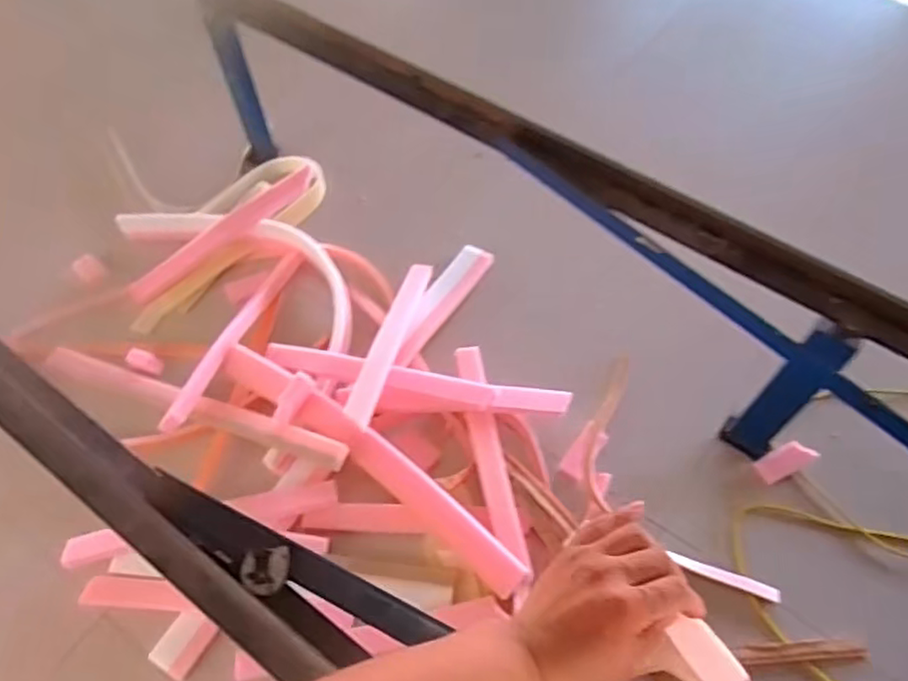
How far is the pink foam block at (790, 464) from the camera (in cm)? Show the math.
Edge pixels: (761, 479), (815, 450)
Real size ≈ 13.1 cm
Size in the image = √((815 − 761)² + (479 − 450)²) = 61 px
Focal length ≈ 670 px
Depth = focal length × real size ÷ size in the image = 670 × 13.1 ÷ 61 = 143.9 cm
